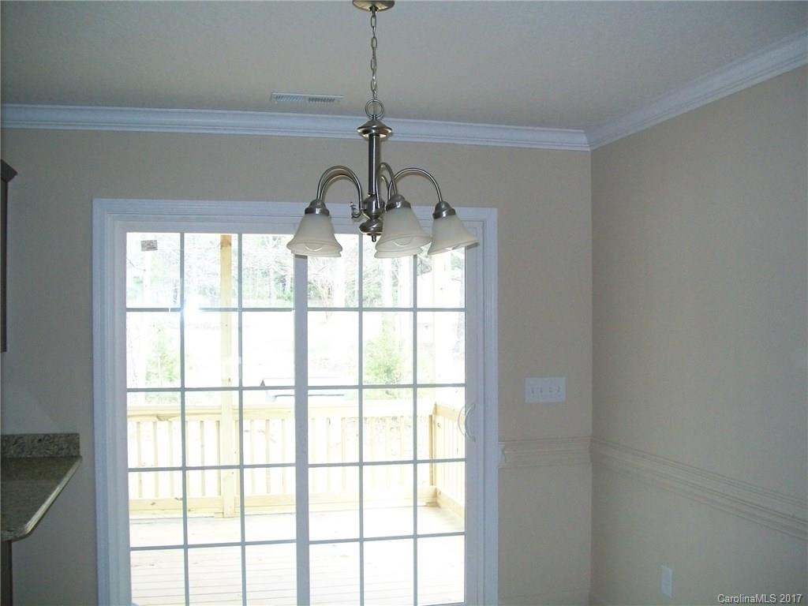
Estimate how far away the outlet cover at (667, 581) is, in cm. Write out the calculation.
Endpoints: (667, 565), (667, 597)
Physical span ≈ 12.9 cm
Apparent span = 597 - 565 = 32 px
Focal length ≈ 840 px
Depth = focal length * physical span / apparent span = 840 * 12.9 / 32 = 338.6 cm
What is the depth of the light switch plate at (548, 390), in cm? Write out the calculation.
Endpoints: (524, 390), (566, 389)
Physical span ≈ 20.7 cm
Apparent span = sqrt((566 - 524)^2 + (390 - 389)^2) = 42 px
Depth = focal length * physical span / apparent span = 840 * 20.7 / 42 = 414.0 cm
